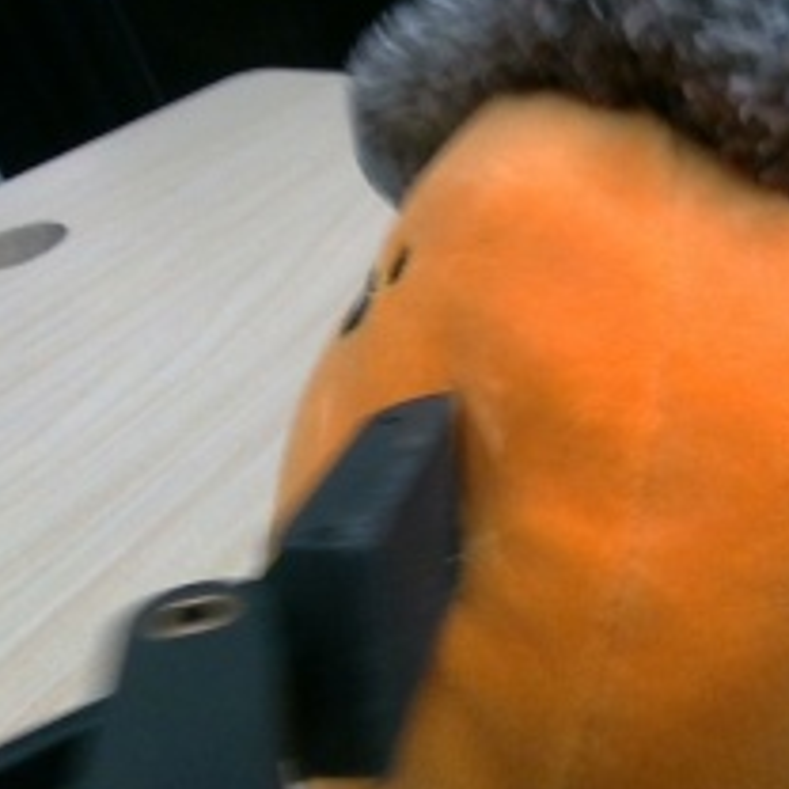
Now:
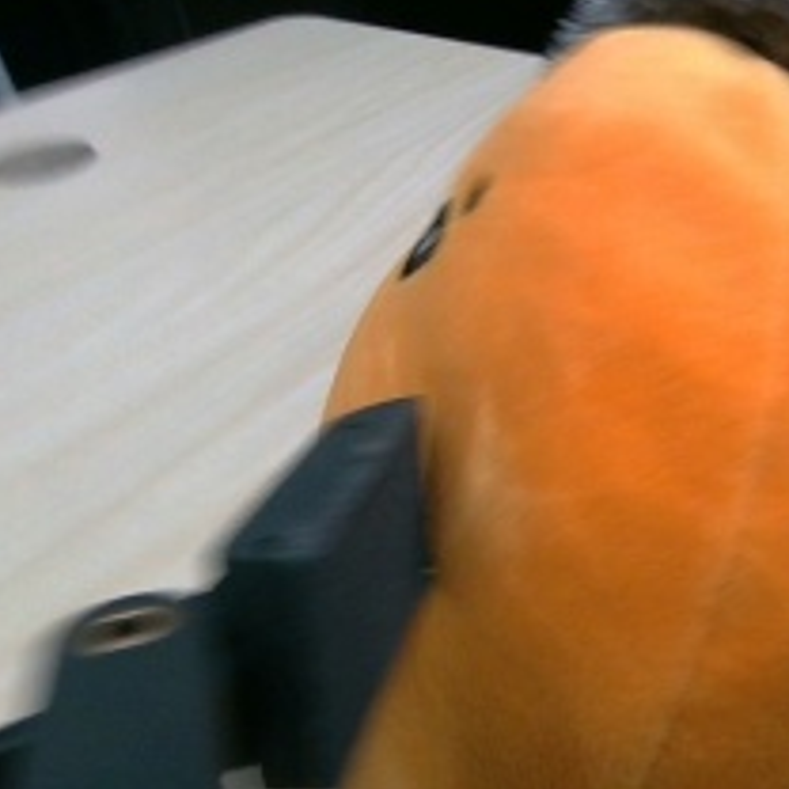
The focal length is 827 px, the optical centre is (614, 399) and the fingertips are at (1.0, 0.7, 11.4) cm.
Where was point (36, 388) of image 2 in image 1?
[24, 465]
